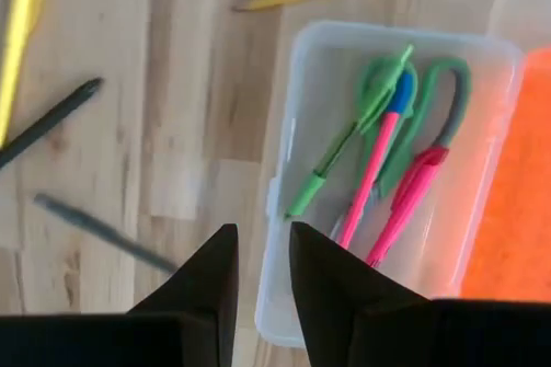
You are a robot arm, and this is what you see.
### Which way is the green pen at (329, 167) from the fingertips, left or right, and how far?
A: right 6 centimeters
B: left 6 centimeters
A

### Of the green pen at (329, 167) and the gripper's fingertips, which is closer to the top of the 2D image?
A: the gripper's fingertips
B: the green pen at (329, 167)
B

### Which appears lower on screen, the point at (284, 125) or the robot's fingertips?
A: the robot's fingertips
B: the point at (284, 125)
A

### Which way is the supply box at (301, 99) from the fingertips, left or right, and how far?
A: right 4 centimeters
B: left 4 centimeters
A

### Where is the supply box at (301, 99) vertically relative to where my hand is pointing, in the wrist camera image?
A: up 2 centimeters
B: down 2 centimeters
A

